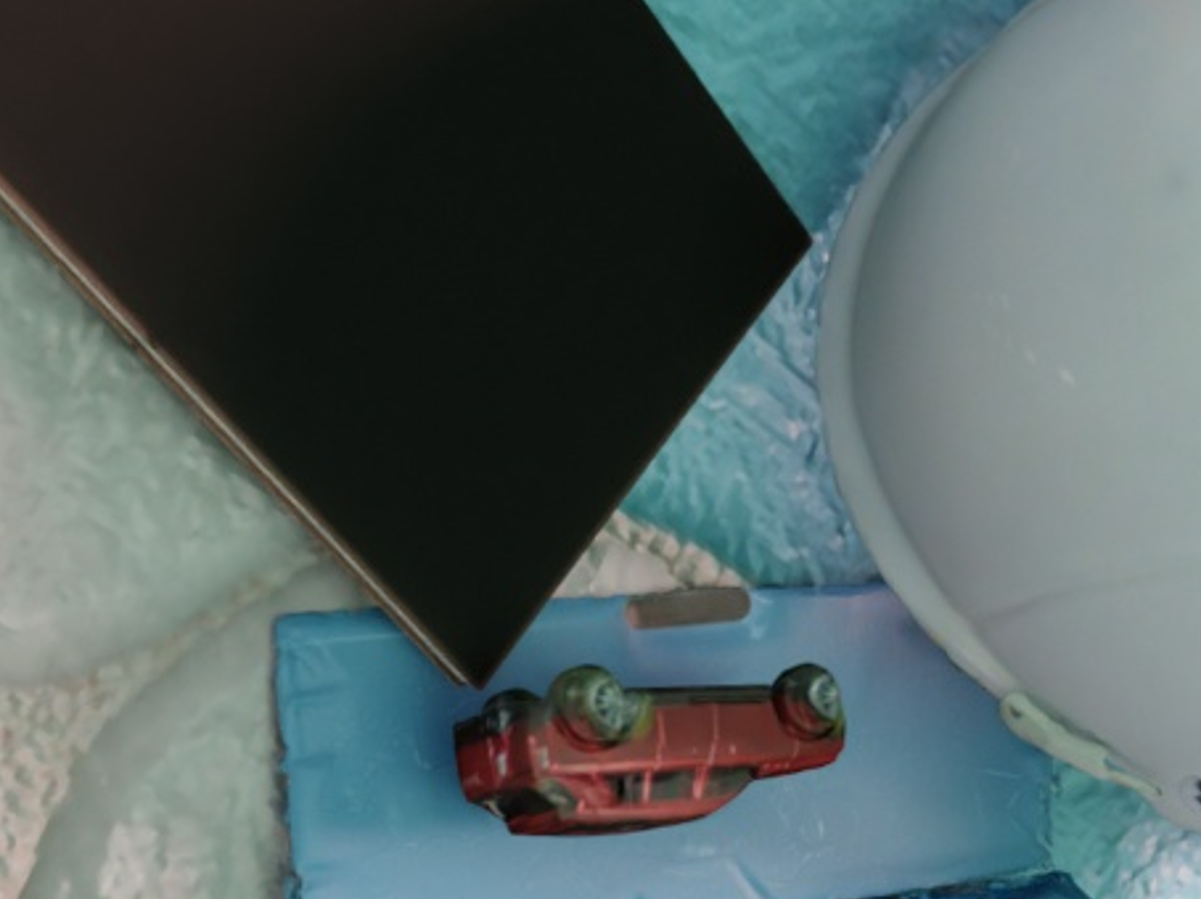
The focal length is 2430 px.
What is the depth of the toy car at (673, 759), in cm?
53.8
